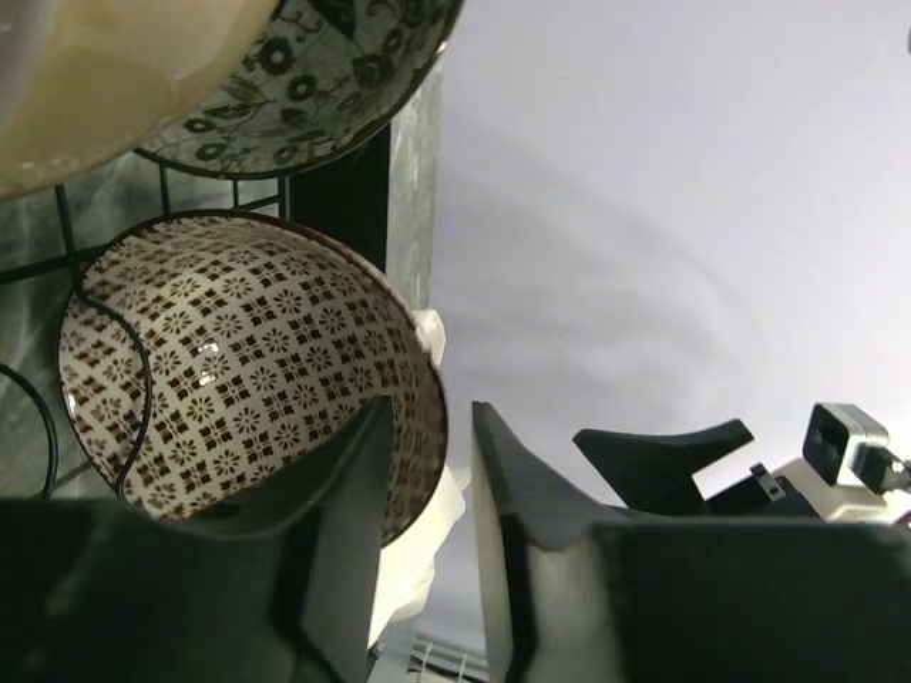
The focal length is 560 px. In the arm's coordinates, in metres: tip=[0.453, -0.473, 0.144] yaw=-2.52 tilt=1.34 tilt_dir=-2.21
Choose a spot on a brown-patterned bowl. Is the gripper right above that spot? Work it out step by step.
Brown-patterned bowl: at (271, 327)
Going straight down, the gripper lands at: (121, 357)
Offset right in the picture ≈ 0.024 m
Offset up in the picture ≈ 0.003 m
Picture right, in the arm's axes = (cos(yaw), sin(yaw)) = (cos(-2.52), sin(-2.52)) = (-0.813, -0.582)
Picture up, in the arm's axes = (-sin(yaw), cos(yaw)) = (0.582, -0.813)
Move = offset right · picture right + offset up · picture up = 0.024 · (-0.813, -0.582) + 0.003 · (0.582, -0.813) = (-0.018, -0.016) m
Goal = tip + move = (0.453, -0.473) + (-0.018, -0.016) = (0.435, -0.489) m
Distance to move = √((-0.018)² + (-0.016)²) = 0.024 m
Lined up (within 0.02 m)? 0.024 ≥ 0.02, so no
